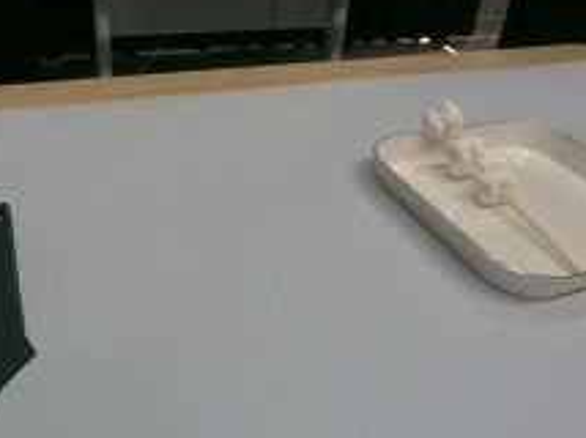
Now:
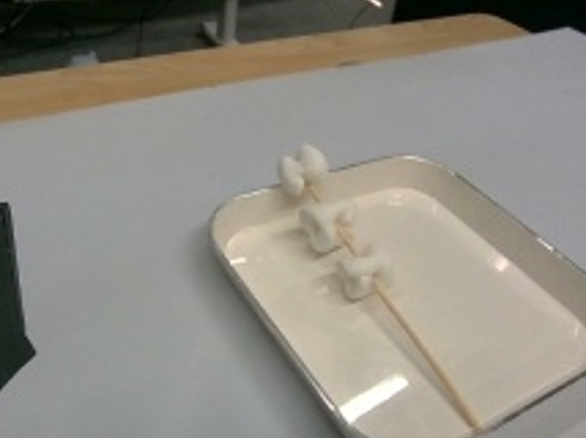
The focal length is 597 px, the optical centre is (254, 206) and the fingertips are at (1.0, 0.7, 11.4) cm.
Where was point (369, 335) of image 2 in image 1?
[499, 229]
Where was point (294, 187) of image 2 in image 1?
[435, 131]
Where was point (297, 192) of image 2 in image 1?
[437, 136]
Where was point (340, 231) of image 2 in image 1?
[474, 159]
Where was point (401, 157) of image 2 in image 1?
[517, 123]
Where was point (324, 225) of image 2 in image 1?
[462, 153]
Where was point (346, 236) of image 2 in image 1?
[478, 164]
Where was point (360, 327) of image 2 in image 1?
[492, 223]
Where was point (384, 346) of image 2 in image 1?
[513, 236]
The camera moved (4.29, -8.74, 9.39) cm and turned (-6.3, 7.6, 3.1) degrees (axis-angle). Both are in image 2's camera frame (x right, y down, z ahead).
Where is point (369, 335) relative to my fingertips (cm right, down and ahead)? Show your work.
Same point in image 1: (499, 229)
Lens distortion: small
Without the rotation = (499, 229) rotated by (6.3, -7.6, -3.1) degrees = (410, 153)
Parallax in y = 153 − 335 = -182 px
Pixels from centre = 153 − 206 = -53 px
Depth = (focal length × move down − pixels from centre × move ahead) ÷ parallax = (597 × (-8.74) − (-53) × 9.39) ÷ (-182) = (-5217.78 − (-497.67)) ÷ (-182) = -4720.11 ÷ (-182) = 25.9 cm
Right of the camera = (x − centre x) × depth ÷ focal length = (369 − 254) × 25.9 ÷ 597 = 5.0 cm
Down from the camera = (y − centre y) × depth ÷ focal length = (335 − 206) × 25.9 ÷ 597 = 5.6 cm
From the fingertips = (right, down, depth) − fingertips = (5.0, 5.6, 25.9) − (1.0, 0.7, 11.4) = (4.0, 4.9, 14.5) cm
Between the fingers? no
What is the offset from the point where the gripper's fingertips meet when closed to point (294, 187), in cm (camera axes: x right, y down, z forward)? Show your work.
Same point in image 1: (435, 131)
Lens distortion: small
Without the rotation = (435, 131) rotated by (6.3, -7.6, -3.1) degrees = (348, 59)
Parallax in y = 59 − 187 = -128 px
Pixels from centre = 59 − 206 = -147 px
Depth = (focal length × move down − pixels from centre × move ahead) ÷ parallax = (597 × (-8.74) − (-147) × 9.39) ÷ (-128) = (-5217.78 − (-1380.33)) ÷ (-128) = -3837.45 ÷ (-128) = 30.0 cm
Right of the camera = (x − centre x) × depth ÷ focal length = (294 − 254) × 30.0 ÷ 597 = 2.0 cm
Down from the camera = (y − centre y) × depth ÷ focal length = (187 − 206) × 30.0 ÷ 597 = -1.0 cm
From the fingertips = (right, down, depth) − fingertips = (2.0, -1.0, 30.0) − (1.0, 0.7, 11.4) = (1.0, -1.7, 18.6) cm
Between the fingers? no
